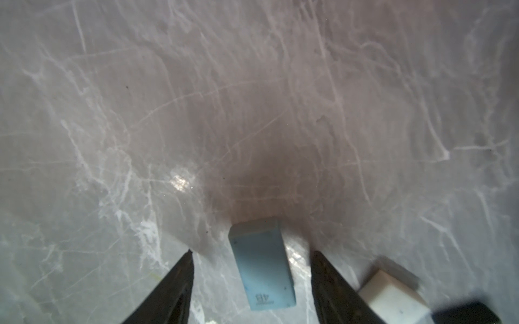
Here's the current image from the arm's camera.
Q: What's the camera depth reading for the light blue eraser, in millimeters?
A: 89
